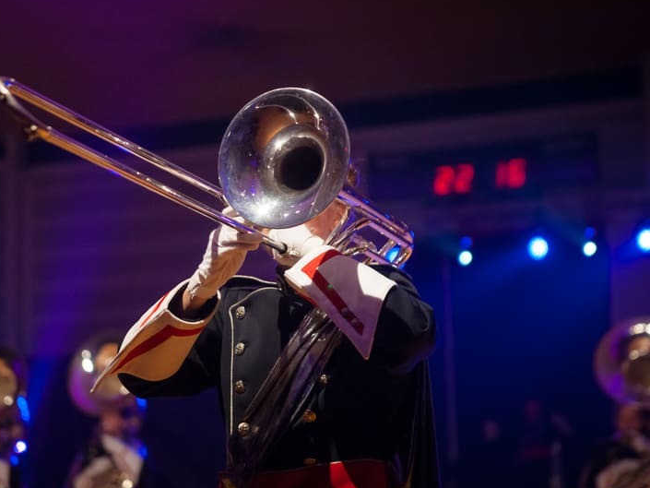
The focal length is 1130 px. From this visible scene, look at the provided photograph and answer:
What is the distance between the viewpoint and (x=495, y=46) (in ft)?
25.6

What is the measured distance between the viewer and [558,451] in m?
8.13

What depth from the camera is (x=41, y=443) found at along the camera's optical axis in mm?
8784

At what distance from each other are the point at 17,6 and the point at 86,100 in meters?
1.87

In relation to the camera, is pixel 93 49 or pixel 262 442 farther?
pixel 93 49

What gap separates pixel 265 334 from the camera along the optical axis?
2579 mm

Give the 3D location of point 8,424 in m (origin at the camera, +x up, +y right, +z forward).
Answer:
(-1.23, -2.16, 7.63)

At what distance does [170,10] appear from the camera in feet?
23.2

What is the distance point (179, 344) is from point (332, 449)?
1.41 feet

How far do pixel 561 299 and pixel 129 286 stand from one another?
356 centimetres

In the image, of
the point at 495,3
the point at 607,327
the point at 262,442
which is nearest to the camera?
the point at 262,442

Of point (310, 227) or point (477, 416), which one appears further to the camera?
point (477, 416)

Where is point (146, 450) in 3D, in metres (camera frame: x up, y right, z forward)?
(-1.32, -1.15, 7.19)

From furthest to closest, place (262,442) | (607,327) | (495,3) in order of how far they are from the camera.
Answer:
1. (607,327)
2. (495,3)
3. (262,442)

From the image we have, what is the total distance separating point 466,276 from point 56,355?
341 cm

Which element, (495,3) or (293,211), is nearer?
(293,211)

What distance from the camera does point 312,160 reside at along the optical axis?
258 cm

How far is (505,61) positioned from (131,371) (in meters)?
6.05

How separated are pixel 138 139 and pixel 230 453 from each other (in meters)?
7.40

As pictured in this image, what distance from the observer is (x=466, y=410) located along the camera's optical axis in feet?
28.4

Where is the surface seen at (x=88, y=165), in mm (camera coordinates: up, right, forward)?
(677, -2047, 9686)

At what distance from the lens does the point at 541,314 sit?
8457 millimetres

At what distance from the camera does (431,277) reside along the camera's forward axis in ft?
28.9
